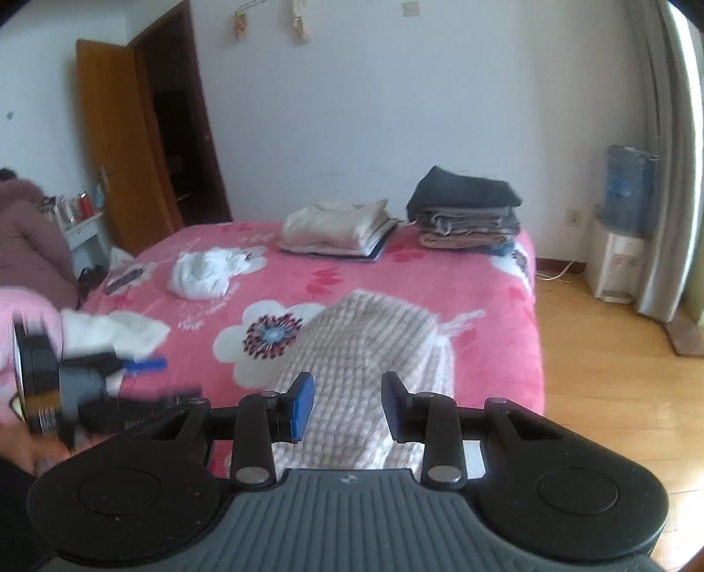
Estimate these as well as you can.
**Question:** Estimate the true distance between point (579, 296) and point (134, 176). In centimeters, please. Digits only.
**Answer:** 294.4

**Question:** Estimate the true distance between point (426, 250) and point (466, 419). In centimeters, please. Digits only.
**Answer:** 75.6

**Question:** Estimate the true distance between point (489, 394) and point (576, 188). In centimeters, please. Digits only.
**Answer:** 141.9

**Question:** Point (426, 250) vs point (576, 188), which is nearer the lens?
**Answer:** point (426, 250)

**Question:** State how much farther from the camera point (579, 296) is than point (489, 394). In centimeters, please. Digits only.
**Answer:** 89.8

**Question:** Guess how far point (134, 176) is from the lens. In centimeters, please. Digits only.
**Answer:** 194.2

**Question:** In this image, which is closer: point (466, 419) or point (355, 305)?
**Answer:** point (466, 419)

